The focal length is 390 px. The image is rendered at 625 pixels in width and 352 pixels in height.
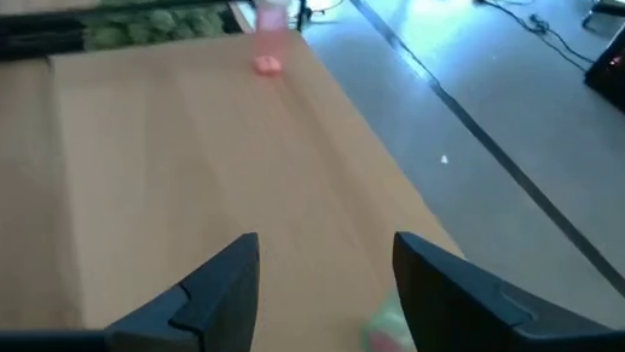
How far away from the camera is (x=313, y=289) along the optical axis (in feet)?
0.638

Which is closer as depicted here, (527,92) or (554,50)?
(527,92)

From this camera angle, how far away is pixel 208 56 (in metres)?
0.301

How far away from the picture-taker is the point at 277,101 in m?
0.281

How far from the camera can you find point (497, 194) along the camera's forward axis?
5.224ft

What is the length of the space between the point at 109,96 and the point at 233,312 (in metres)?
0.233

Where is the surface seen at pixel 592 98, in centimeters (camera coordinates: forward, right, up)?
(213.8, 149.0, 41.2)

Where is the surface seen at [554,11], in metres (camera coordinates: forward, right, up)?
(2.710, 1.631, 1.112)

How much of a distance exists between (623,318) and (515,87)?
3.952 ft

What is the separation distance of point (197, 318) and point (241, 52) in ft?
0.923

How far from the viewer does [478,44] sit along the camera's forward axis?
7.541ft

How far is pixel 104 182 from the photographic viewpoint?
215 mm

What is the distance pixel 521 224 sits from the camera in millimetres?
1514

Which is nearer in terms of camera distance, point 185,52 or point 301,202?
point 301,202

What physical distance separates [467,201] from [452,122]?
44.6 cm

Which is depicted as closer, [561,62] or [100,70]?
[100,70]

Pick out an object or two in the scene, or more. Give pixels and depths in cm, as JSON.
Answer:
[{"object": "green bottle", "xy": [387, 333], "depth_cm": 18.5}]

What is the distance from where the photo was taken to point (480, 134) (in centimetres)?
180.5
